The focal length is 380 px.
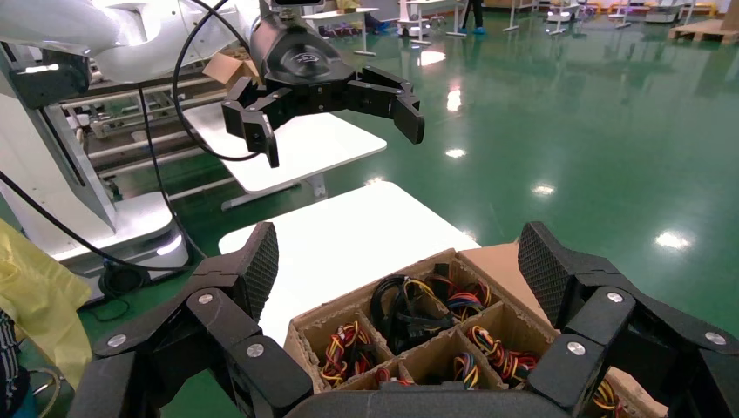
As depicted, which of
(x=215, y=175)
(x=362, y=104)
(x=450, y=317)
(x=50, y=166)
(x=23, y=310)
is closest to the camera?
(x=362, y=104)

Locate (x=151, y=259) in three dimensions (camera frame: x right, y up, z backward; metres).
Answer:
(-0.893, -0.186, -1.524)

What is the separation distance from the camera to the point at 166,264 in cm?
156.2

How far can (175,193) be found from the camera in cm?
208.8

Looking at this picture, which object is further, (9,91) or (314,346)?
(9,91)

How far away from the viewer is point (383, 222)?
37.63 inches

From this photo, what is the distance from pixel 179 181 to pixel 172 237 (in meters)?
0.770

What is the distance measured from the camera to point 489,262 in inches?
19.90

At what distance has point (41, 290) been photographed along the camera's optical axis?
0.950 meters

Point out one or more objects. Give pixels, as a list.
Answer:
- white bench (349, 236)

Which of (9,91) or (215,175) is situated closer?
(9,91)

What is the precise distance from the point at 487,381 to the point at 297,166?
1.079 metres

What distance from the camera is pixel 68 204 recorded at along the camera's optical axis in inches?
53.21

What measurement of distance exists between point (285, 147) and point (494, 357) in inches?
49.87

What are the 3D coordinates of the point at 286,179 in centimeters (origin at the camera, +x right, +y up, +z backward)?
(-28.7, 11.0, -126.4)

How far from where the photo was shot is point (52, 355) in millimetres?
955

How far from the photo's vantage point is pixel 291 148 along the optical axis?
1.499m

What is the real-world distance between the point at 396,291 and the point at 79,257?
4.799ft
